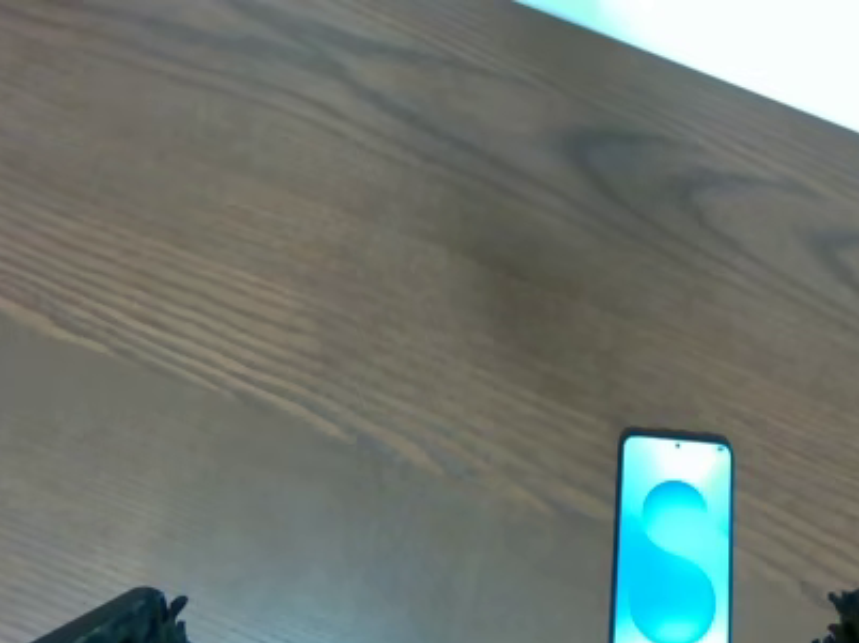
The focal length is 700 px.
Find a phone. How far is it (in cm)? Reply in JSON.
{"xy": [676, 466], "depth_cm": 44.7}
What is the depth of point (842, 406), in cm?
47.7
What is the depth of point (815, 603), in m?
0.45
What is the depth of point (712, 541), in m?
0.44
